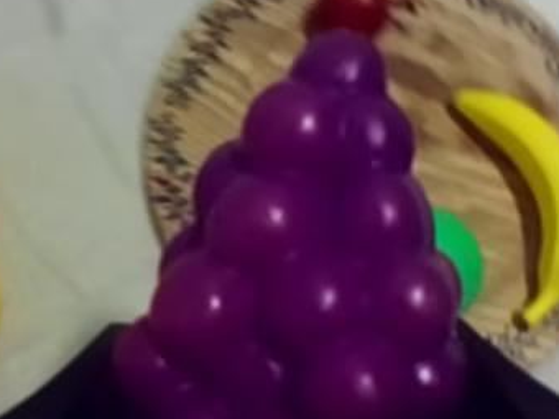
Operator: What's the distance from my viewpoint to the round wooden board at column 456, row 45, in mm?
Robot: 446 mm
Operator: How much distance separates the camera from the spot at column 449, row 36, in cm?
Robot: 44.8 cm
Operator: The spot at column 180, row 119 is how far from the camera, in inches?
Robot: 15.9 in
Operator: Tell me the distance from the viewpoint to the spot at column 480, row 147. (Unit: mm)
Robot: 424 mm
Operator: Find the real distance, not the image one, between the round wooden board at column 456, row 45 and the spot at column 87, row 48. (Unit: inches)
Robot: 10.5 in
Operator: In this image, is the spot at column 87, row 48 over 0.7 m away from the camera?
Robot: No
